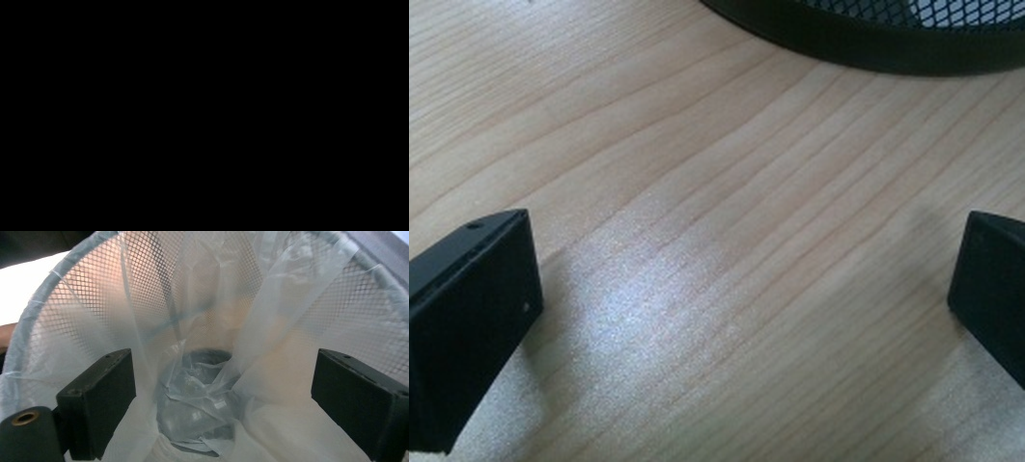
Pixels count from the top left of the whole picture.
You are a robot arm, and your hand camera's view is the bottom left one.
I need to know: is the spot at [53, 284] over 6 centimetres from the camera?
Options: Yes | No
Yes

Give me the range from the camera to the spot at [341, 260].
Options: 14.6 centimetres | 25.1 centimetres
14.6 centimetres

Which one is more distant from the lens: the spot at [214, 401] or the spot at [34, 265]?
Options: the spot at [214, 401] | the spot at [34, 265]
the spot at [34, 265]

In this image, which is closer: the spot at [17, 274] or the spot at [183, 417]?
Options: the spot at [17, 274] | the spot at [183, 417]
the spot at [183, 417]

Looking at this photo, what's the depth of the spot at [33, 258]?
Options: 51.2 centimetres | 102.3 centimetres
102.3 centimetres

I'm wondering how far the spot at [33, 258] is from the spot at [214, 401].
Options: 121.1 centimetres | 177.4 centimetres
121.1 centimetres

